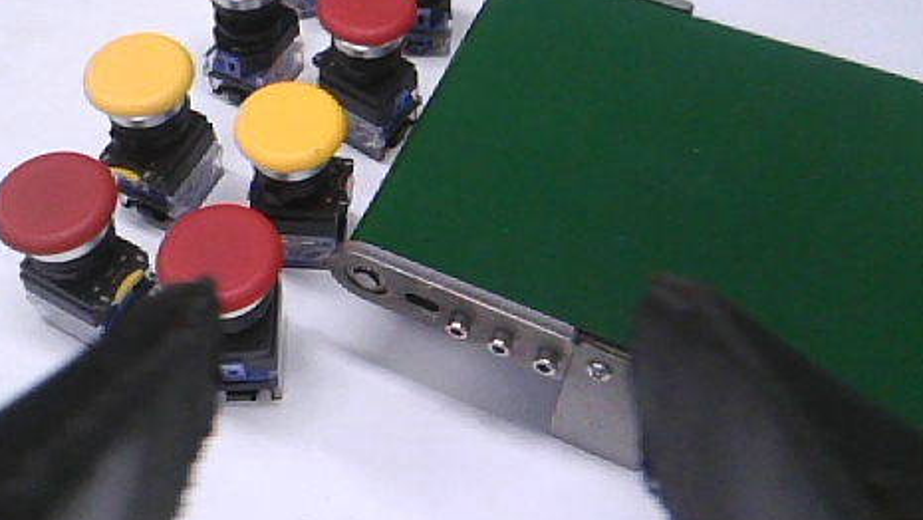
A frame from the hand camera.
Query: Is the yellow button at pixel 290,128 too wide to fit between gripper fingers that open to 6.1cm?
Result: no
Query: The red button at pixel 52,207 doesn't move. Which way, right or left, does the yellow button at pixel 290,128 need to travel in the image to reach it?
Result: left
Query: To get to the red button at pixel 52,207, what vertical direction in the photo does the yellow button at pixel 290,128 need to move in?
Result: down
